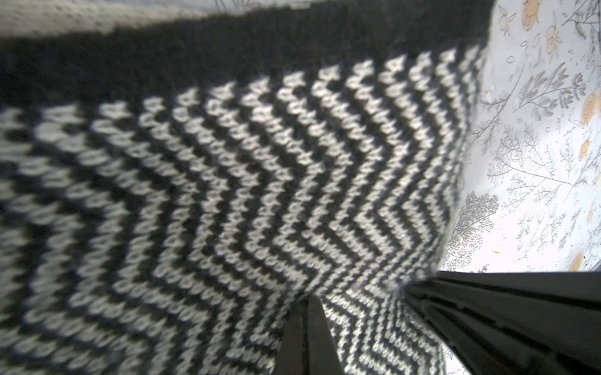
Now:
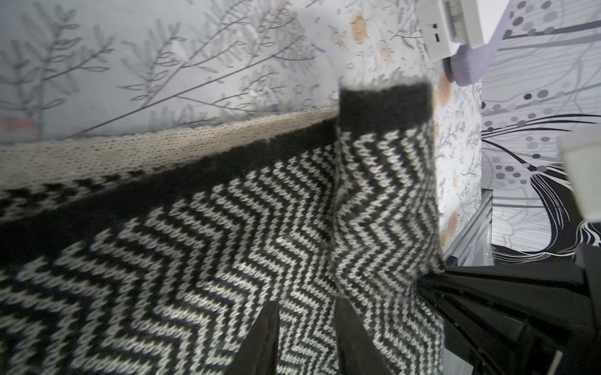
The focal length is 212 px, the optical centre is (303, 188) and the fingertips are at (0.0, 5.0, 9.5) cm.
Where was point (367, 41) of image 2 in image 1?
[536, 26]
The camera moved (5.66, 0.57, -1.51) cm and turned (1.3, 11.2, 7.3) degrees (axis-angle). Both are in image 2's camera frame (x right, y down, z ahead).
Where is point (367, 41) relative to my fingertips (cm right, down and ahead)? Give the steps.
Same point in image 1: (536, 26)
Lens distortion: small
Corrected for the turn = (536, 26) rotated by (-1.3, -11.2, -7.3) degrees = (440, 37)
Shift in x = 440 - 367 = 73 px
Pixels from centre = 440 - 303 = 137 px
Depth = (focal length × move right - pixels from centre × move ahead) / shift = (212 × 5.66 - 137 × (-1.51)) / 73 = (1199.92 - (-206.87)) / 73 = 1406.79 / 73 = 19.3 cm
Right of the camera ≈ 5.9 cm
Down from the camera ≈ -12.6 cm
Offset = (right, down, depth) - fingertips = (5.9, -12.6, 19.3) - (0.0, 5.0, 9.5) = (5.9, -17.6, 9.8) cm
Between the fingers? no
